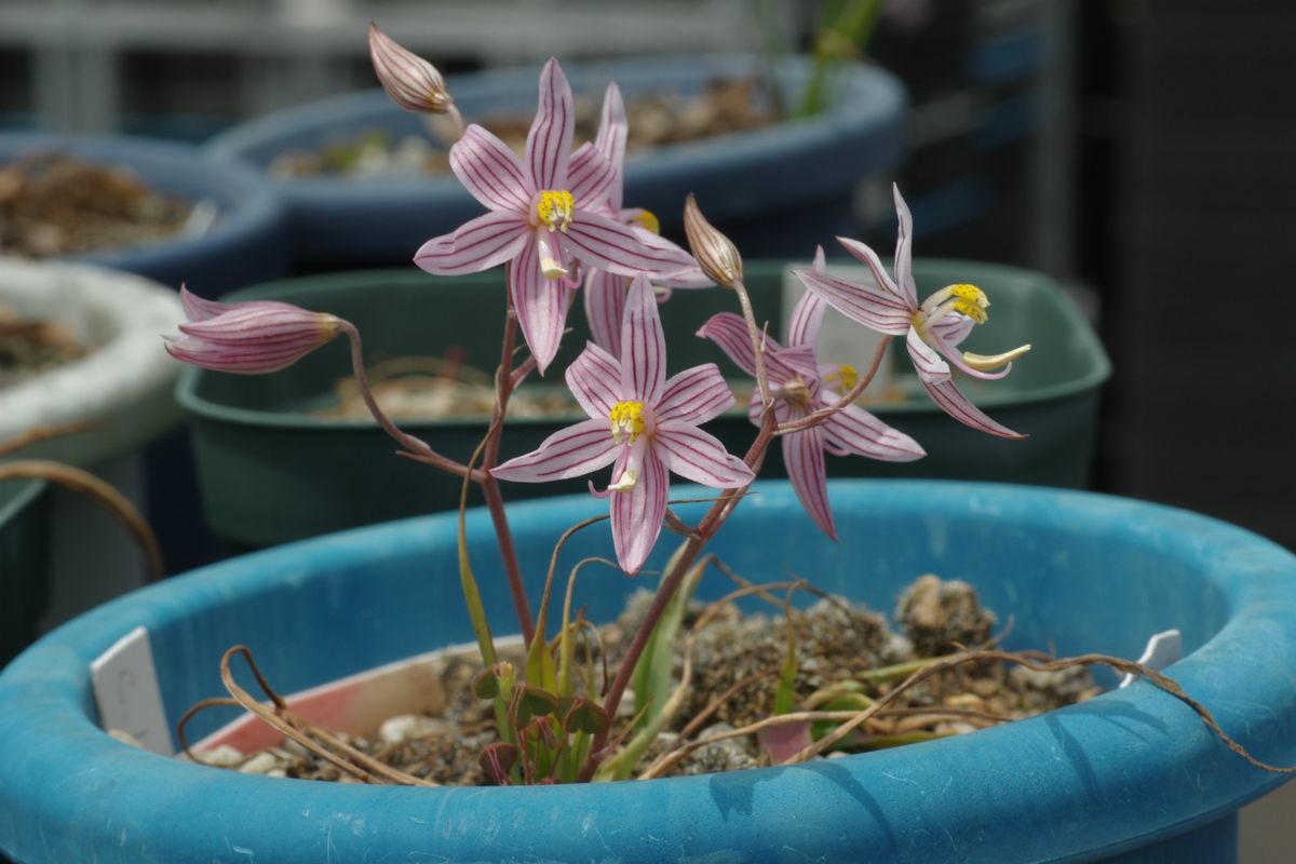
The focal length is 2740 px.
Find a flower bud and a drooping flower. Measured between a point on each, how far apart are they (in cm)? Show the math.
Flower bud: pixel (248, 335), depth ≈ 44.7 cm
Drooping flower: pixel (542, 218), depth ≈ 44.3 cm
Offset across the image ≈ 5.1 cm
Depth offset = 44.7 - 44.3 = 0.4 cm
Distance = √(offset across the image² + depth offset²) = √(5.1² + 0.4²) = 5.1 cm
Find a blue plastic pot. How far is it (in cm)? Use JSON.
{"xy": [721, 170], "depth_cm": 88.7}
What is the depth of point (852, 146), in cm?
94.3
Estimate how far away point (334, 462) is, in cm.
60.7
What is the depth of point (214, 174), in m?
0.997
